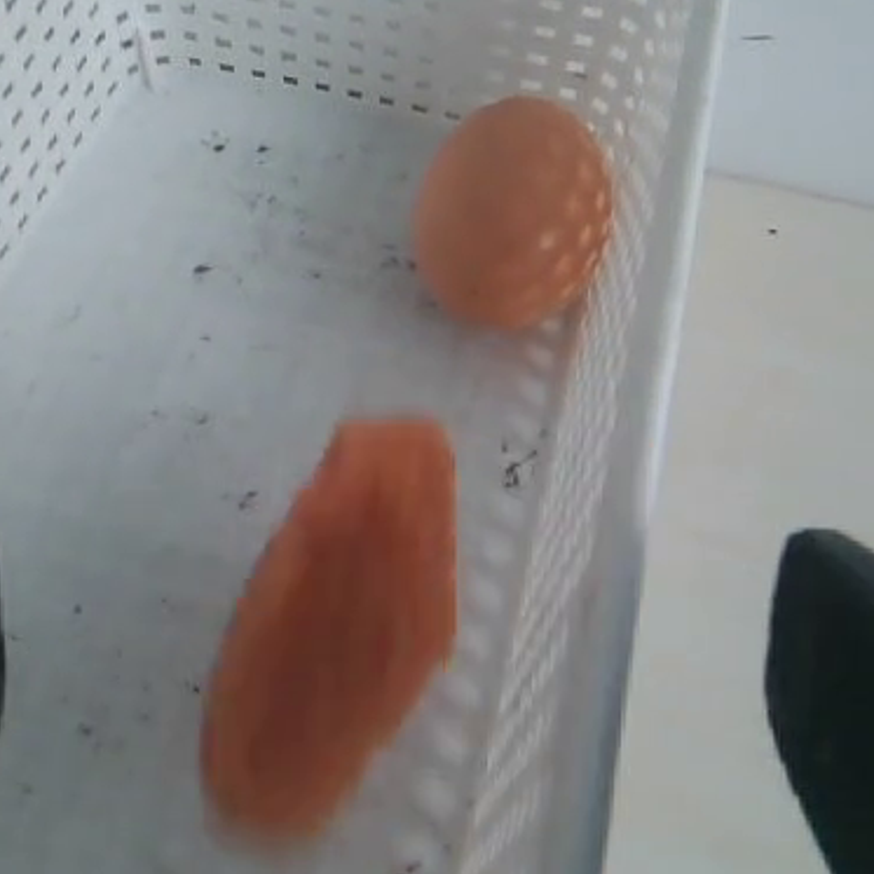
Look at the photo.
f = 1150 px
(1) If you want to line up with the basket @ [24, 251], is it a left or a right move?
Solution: left
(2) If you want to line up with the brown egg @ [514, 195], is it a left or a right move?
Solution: right
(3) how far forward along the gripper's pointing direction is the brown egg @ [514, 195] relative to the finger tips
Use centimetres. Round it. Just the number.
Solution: 13
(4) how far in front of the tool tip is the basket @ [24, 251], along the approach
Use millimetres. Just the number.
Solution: 153
